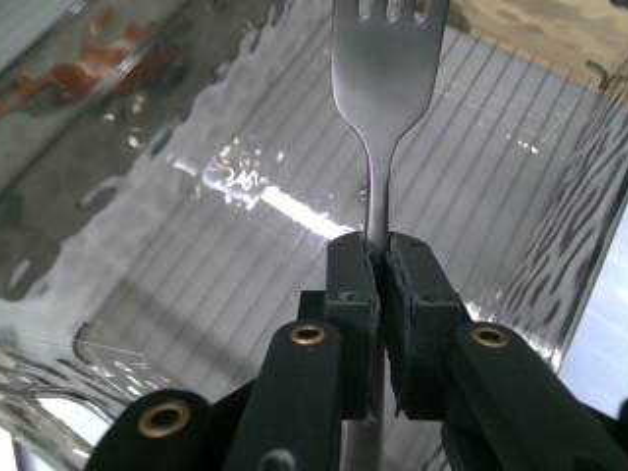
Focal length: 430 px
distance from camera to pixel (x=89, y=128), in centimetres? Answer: Approximately 14.2 centimetres.
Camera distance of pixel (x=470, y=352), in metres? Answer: I'd estimate 0.065 metres.
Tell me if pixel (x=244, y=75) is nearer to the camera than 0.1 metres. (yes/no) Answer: no
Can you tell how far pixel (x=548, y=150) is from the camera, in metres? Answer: 0.201 metres from the camera.
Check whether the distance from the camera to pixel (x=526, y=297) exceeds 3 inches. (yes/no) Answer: yes
